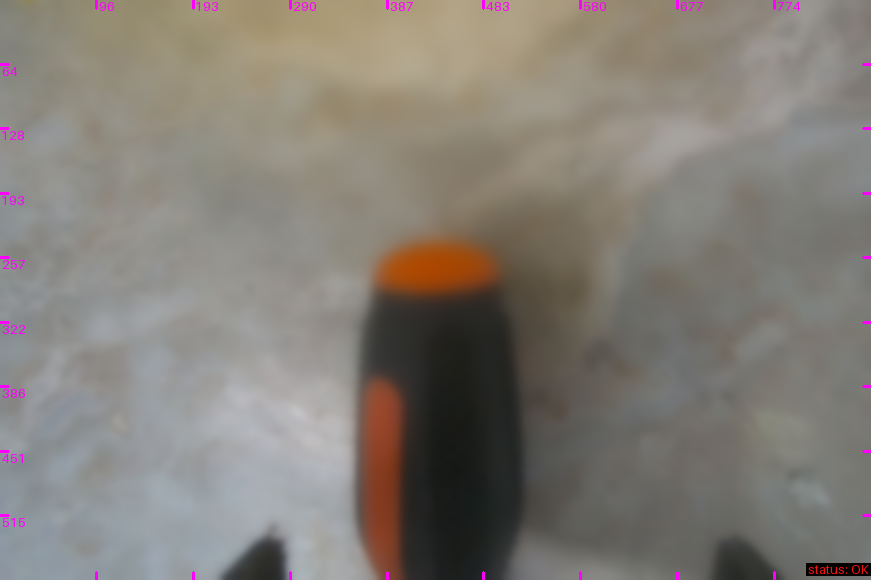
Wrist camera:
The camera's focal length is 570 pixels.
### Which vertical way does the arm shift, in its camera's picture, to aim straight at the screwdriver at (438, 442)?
up

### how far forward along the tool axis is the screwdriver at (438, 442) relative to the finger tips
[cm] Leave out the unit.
0.8

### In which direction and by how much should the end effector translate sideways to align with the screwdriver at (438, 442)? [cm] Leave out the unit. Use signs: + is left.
+1.0

